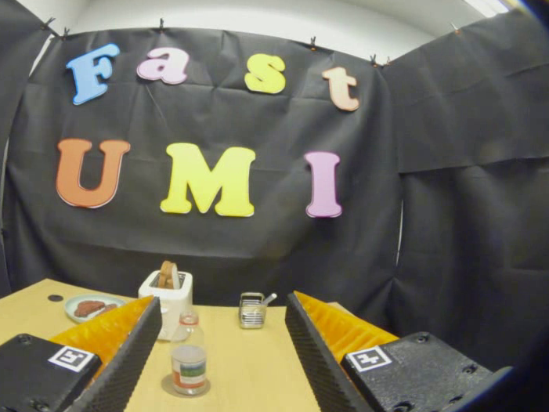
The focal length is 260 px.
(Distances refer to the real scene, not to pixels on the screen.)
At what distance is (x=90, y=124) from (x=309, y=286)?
3.950ft

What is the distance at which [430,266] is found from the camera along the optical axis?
978 mm

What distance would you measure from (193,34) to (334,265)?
142.1 centimetres

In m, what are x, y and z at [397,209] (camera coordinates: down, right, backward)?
(0.024, 0.605, -1.154)

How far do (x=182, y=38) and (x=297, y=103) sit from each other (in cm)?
68.2

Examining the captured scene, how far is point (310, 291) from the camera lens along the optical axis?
3.353 feet

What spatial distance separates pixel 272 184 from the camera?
0.995 metres

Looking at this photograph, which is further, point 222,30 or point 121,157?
point 222,30

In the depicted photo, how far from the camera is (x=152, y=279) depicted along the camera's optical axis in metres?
0.607

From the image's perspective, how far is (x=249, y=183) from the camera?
3.182 feet

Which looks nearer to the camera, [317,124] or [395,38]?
[317,124]

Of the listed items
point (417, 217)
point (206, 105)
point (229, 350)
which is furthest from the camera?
point (417, 217)

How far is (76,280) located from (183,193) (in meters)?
0.601

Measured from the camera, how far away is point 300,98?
1079 mm

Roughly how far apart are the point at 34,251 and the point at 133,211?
0.519 m

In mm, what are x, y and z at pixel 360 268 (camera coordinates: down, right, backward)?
(320, 400, -1094)

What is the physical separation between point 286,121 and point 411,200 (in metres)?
0.724

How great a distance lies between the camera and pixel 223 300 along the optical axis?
35.77 inches

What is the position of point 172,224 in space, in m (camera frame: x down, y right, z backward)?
(0.079, -0.363, -0.871)

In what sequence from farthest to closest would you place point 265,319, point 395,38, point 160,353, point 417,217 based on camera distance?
point 395,38, point 417,217, point 265,319, point 160,353

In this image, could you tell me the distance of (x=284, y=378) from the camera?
42.7 cm

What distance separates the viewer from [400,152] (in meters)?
1.166

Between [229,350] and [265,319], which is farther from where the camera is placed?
[265,319]
